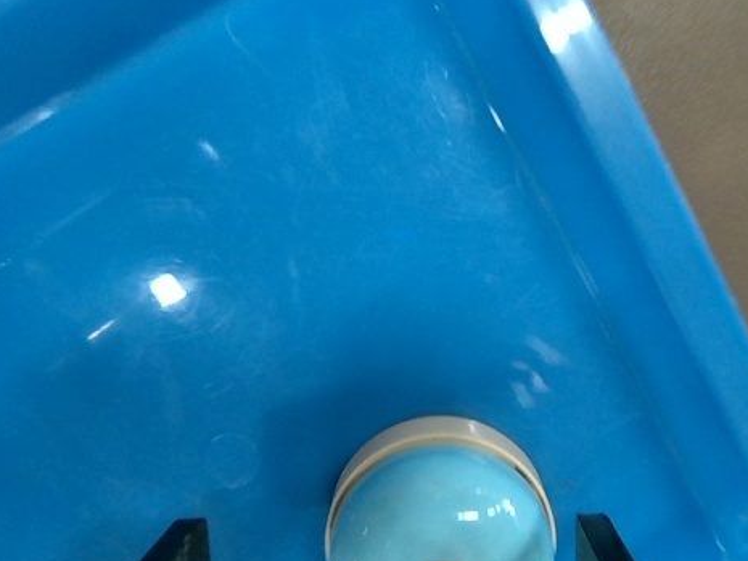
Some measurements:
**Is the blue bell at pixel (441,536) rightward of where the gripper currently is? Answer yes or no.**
Yes

